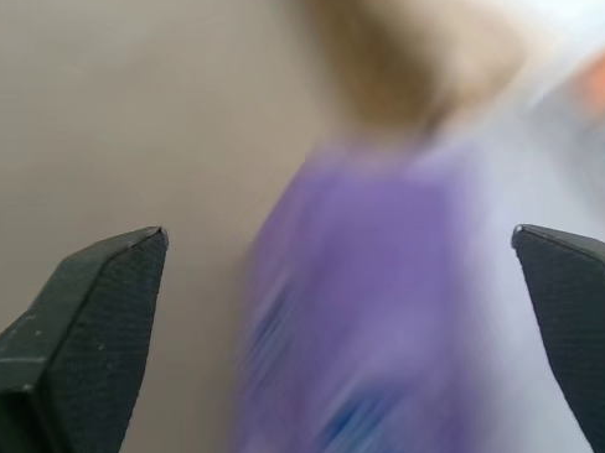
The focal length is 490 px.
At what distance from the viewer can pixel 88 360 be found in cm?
6.7

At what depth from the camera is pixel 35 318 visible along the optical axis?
6.5 centimetres

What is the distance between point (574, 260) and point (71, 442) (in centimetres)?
8.1

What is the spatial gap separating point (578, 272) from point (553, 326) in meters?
0.014

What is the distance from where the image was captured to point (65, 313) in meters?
0.065

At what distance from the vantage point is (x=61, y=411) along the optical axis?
6.0 centimetres

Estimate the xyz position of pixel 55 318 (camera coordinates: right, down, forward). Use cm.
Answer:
(-3.3, 1.2, 6.5)

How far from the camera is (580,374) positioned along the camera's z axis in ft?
0.264

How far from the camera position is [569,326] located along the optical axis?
84mm

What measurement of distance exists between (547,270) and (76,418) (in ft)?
0.269

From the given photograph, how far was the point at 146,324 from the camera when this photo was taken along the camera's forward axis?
0.300 feet

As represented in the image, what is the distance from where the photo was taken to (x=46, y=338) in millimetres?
62

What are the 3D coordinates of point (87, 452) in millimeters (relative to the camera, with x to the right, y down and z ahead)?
(-29, 31, 66)

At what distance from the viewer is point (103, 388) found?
2.79 inches

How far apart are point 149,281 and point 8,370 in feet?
0.121

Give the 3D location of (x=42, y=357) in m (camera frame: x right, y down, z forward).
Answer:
(-0.032, 0.016, 0.059)
